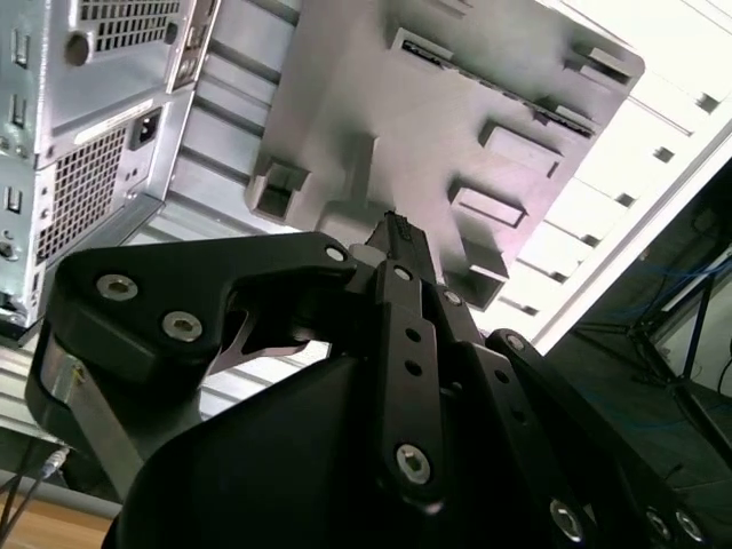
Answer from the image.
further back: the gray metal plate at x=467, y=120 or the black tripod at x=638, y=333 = the black tripod
